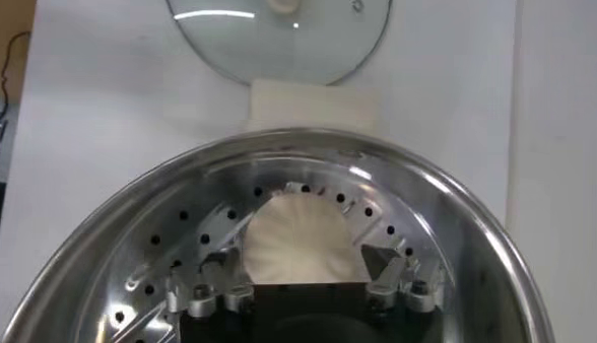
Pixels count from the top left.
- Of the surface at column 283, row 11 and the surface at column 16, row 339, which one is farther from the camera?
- The surface at column 283, row 11.
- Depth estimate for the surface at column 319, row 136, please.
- 17.8 cm.
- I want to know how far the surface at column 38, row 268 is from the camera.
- 33.9 cm.
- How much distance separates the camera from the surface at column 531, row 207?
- 45.1 cm.
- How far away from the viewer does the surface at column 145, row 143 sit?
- 37.3 cm.
